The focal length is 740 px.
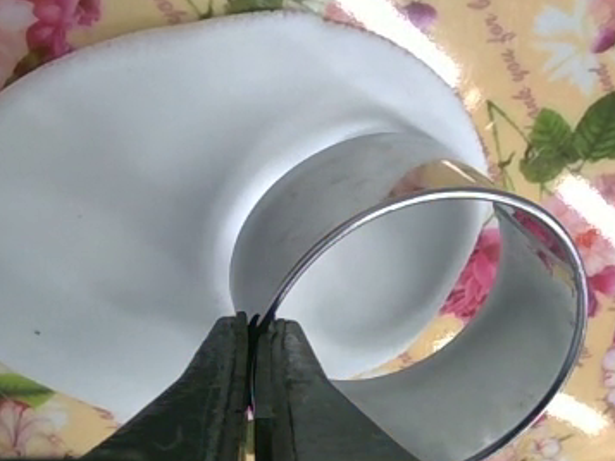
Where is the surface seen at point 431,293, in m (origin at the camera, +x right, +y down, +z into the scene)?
(0.030, 0.016, 0.184)

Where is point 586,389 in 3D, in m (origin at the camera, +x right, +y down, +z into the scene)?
(0.084, 0.048, 0.226)

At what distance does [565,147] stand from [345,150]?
0.063 m

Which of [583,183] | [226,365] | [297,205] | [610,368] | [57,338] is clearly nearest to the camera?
[226,365]

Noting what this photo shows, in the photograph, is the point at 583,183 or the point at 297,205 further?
the point at 583,183

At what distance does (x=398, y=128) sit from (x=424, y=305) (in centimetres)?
4.6

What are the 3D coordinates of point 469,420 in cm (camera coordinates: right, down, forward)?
(3.6, 4.2, 16.4)

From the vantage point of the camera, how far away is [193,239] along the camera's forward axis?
0.169 m

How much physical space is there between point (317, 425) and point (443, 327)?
11.6 centimetres

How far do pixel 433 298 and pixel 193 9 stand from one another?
8.9cm

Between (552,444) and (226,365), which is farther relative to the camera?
(552,444)

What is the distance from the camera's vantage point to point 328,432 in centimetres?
8.6

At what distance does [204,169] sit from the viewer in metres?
0.162

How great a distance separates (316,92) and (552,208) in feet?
0.243

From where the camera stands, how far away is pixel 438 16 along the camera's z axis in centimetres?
16.6

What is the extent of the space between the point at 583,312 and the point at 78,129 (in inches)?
4.27

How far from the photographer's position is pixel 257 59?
0.506 ft

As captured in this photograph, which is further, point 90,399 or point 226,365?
point 90,399

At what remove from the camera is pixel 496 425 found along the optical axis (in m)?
0.160

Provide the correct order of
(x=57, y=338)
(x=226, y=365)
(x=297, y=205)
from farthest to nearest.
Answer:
(x=57, y=338), (x=297, y=205), (x=226, y=365)

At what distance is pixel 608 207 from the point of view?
0.198 metres

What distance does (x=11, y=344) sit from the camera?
0.551 ft

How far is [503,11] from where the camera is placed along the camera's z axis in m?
0.168
